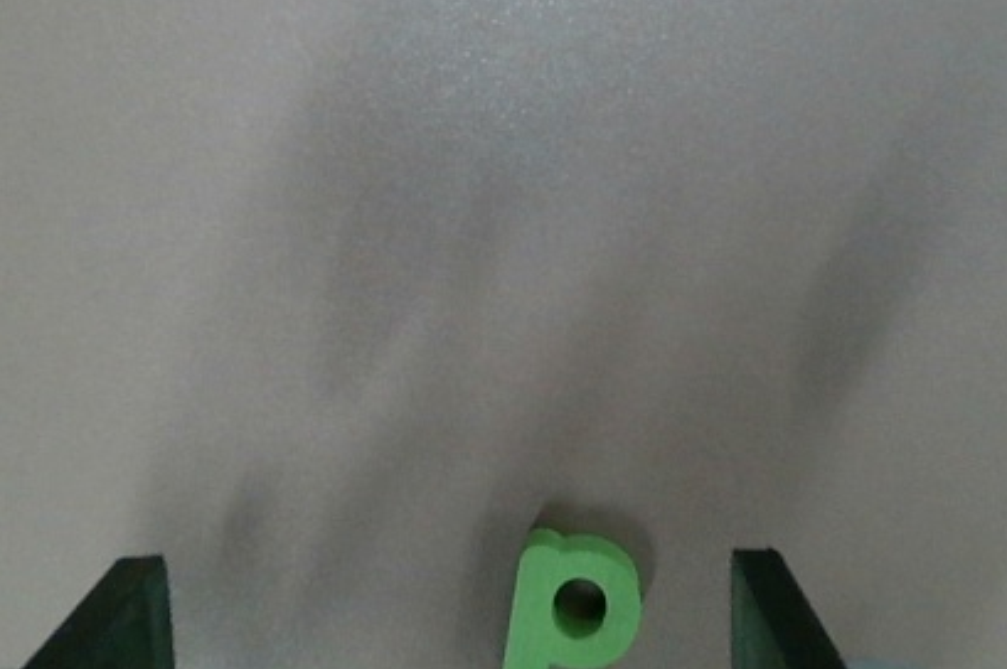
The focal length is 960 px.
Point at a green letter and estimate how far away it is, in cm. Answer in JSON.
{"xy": [577, 584], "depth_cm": 18.5}
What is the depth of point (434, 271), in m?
0.182
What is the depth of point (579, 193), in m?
0.180
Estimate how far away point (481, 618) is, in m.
0.186
